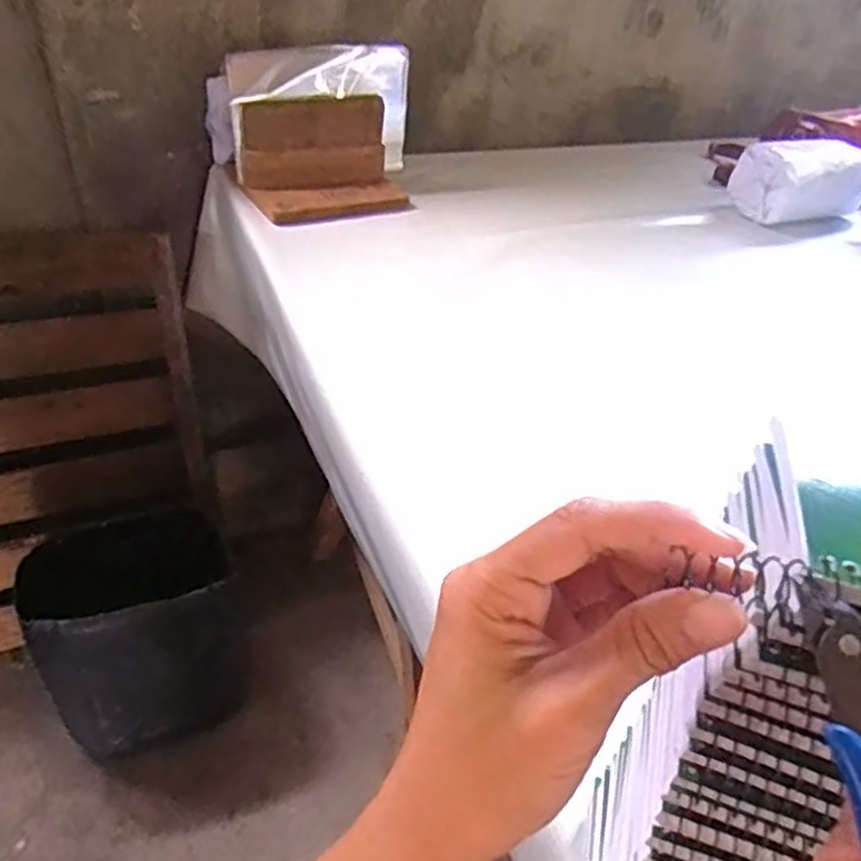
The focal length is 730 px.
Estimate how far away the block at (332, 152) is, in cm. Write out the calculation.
Opposite edges: (241, 190), (403, 190)
Physical span ≈ 22.9 cm
Apparent span = 403 − 241 = 162 px
Depth = focal length × physical span / apparent span = 730 × 22.9 / 162 = 103.2 cm
